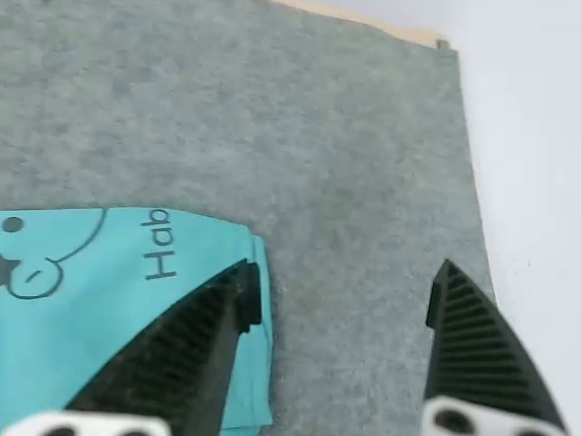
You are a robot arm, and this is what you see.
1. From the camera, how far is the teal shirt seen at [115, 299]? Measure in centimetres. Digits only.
26.5
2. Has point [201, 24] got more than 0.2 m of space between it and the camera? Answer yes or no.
Yes.
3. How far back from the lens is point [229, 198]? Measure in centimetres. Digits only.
33.7
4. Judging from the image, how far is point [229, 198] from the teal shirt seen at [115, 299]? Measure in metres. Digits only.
0.110
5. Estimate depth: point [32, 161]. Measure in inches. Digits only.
11.3
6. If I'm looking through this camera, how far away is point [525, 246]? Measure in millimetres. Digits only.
412
